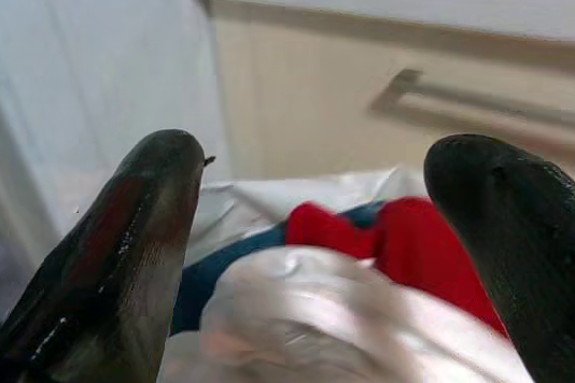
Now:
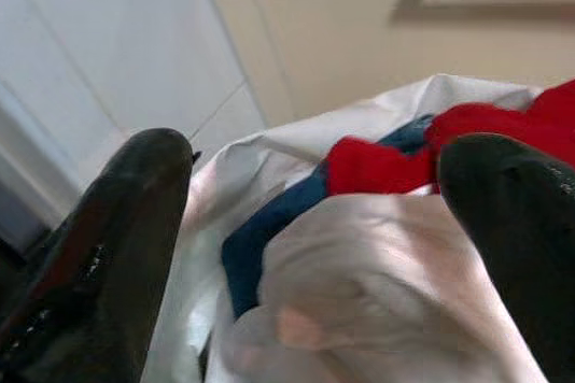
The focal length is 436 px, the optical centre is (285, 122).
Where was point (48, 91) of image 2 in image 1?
[44, 99]
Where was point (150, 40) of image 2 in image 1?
[149, 75]
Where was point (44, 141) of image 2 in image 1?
[25, 143]
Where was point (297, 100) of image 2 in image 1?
[269, 162]
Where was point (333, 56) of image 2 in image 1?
[311, 130]
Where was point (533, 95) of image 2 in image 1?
hidden
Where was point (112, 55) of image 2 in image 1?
[111, 80]
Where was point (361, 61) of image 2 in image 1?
[334, 140]
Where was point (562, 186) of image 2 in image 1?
on the gripper
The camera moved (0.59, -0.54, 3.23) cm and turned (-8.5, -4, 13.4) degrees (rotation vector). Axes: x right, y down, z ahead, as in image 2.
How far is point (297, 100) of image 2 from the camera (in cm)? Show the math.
In image 1: (269, 162)
Lens distortion: small
With the camera's turn undone = (269, 162) rotated by (8.5, 4, -13.4) degrees = (301, 97)
Parallax in x = 301 − 297 = 4 px, too small to triangulate
Estimated depth ≈ 50.3 cm
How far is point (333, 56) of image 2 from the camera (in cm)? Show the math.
In image 1: (311, 130)
Lens distortion: small
With the camera's turn undone = (311, 130) rotated by (8.5, 4, -13.4) degrees = (335, 55)
Parallax in x = 335 − 333 = 2 px, too small to triangulate
Estimated depth ≈ 42.8 cm
